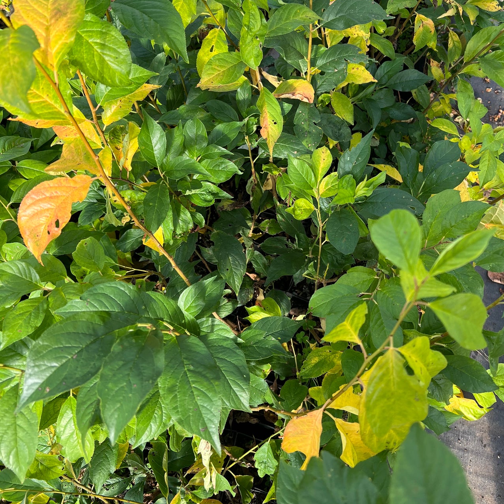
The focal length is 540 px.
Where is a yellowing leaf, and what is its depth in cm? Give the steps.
Position in the image: (391, 402)
Edges: (382, 450), (397, 351)
Span in the image = sqrt((397 - 382)^2 + (450 - 351)^2) = 100 px
True span ≈ 6.4 cm
Distance from the camera = focal length * true span / span in the image = 540 * 6.4 / 100 = 34.6 cm
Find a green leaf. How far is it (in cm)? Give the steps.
Position in the image: (192, 387)
Edges: (178, 336), (218, 452)
Span in the image = sqrt((218 - 178)^2 + (452 - 336)^2) = 123 px
True span ≈ 9.8 cm
Distance from the camera = focal length * true span / span in the image = 540 * 9.8 / 123 = 43.0 cm
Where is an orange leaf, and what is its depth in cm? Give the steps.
Position in the image: (49, 210)
Edges: (24, 242), (80, 175)
Span in the image = sqrt((80 - 24)^2 + (242 - 175)^2) = 87 px
True span ≈ 7.9 cm
Distance from the camera = focal length * true span / span in the image = 540 * 7.9 / 87 = 49.0 cm
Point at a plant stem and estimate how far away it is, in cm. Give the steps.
Position in the image: (107, 180)
Edges: (36, 61), (188, 286)
Span in the image = sqrt((188 - 36)^2 + (286 - 61)^2) = 272 px
True span ≈ 25.4 cm
Distance from the camera = focal length * true span / span in the image = 540 * 25.4 / 272 = 50.4 cm
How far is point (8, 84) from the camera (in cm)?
34.4
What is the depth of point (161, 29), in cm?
52.7
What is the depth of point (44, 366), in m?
0.389
